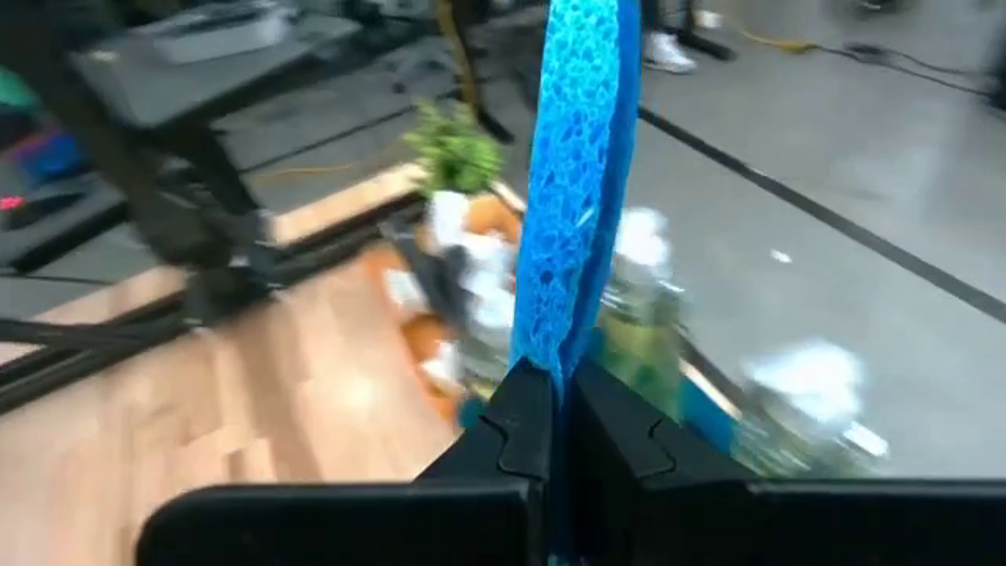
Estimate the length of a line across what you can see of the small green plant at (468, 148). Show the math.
Actual size ≈ 10.6 cm
Edge pixels: (414, 148), (499, 148)
Size in pixels = 499 - 414 = 85 px
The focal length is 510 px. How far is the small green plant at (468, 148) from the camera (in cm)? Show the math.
Depth = focal length * actual size / size in pixels = 510 * 10.6 / 85 = 63.6 cm
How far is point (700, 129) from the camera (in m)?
2.383
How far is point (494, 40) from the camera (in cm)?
345.6
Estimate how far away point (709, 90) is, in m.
2.625
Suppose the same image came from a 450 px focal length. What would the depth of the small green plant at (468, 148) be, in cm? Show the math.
Depth = focal length * actual size / size in pixels = 450 * 10.6 / 85 = 56.1 cm
